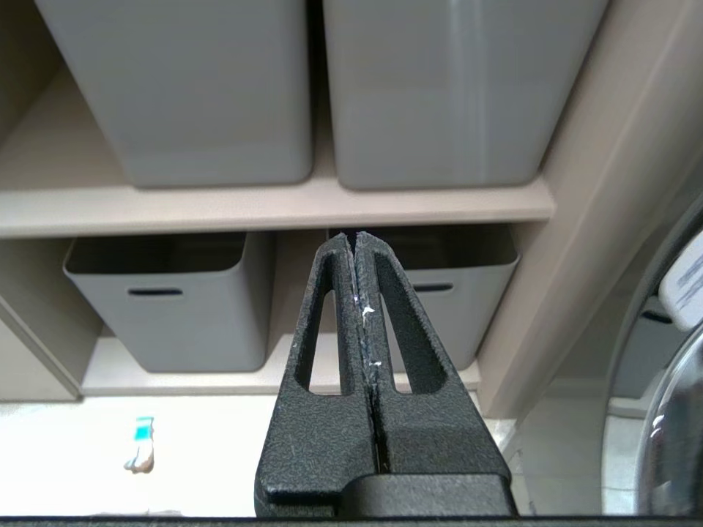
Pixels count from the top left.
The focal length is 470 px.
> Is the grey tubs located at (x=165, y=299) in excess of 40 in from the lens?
Nope.
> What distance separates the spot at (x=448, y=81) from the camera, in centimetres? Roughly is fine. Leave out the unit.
45
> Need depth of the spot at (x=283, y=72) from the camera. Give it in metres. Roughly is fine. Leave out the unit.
0.45
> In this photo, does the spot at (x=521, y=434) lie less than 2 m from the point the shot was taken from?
Yep.
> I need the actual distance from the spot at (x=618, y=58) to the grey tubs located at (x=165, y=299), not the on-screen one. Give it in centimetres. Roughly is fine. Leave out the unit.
59
